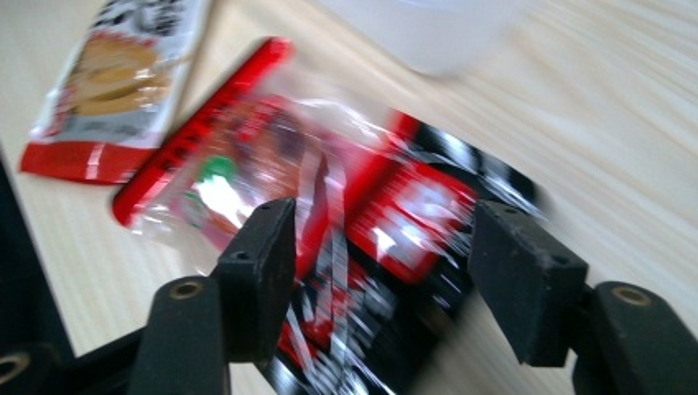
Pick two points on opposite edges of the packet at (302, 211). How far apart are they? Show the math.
Physical size ~ 14.6 cm
Edges: (183, 125), (452, 321)
Size in pixels = sqrt((452 - 183)**2 + (321 - 125)**2) = 333 px
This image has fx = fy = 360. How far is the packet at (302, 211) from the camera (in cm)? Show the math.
Distance = focal length * physical size / size in pixels = 360 * 14.6 / 333 = 15.8 cm
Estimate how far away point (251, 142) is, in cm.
15.6
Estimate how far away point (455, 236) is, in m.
0.137
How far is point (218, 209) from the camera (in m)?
0.151
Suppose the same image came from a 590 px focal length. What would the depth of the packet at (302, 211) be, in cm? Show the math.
Distance = focal length * physical size / size in pixels = 590 * 14.6 / 333 = 25.9 cm
